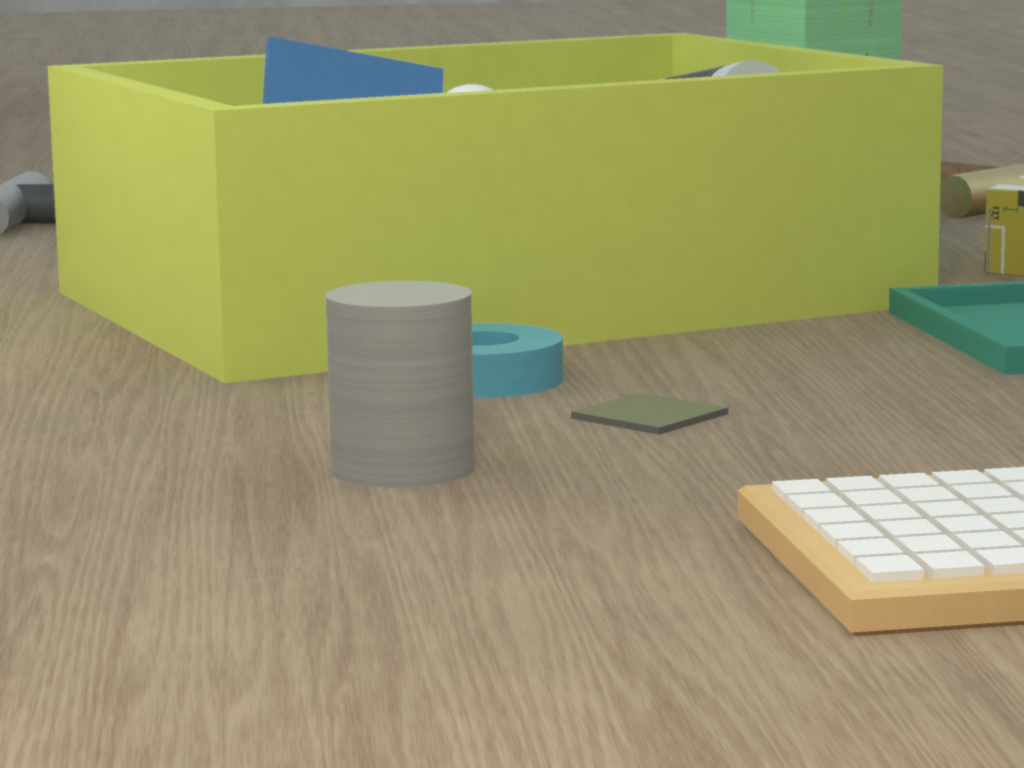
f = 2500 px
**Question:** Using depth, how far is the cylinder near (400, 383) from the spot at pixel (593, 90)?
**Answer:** Approx. 28.9 cm.

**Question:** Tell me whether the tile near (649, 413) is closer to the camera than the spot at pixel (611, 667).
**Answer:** Nope.

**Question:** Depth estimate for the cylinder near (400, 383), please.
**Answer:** Approx. 91.1 cm.

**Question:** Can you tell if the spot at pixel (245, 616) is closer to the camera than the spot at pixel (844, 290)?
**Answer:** Yep.

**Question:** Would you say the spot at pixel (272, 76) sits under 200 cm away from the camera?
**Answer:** Yep.

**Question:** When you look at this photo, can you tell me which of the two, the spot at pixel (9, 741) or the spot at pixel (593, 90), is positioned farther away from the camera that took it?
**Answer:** The spot at pixel (593, 90).

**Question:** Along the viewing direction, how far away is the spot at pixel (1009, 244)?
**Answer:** Approx. 133.6 cm.

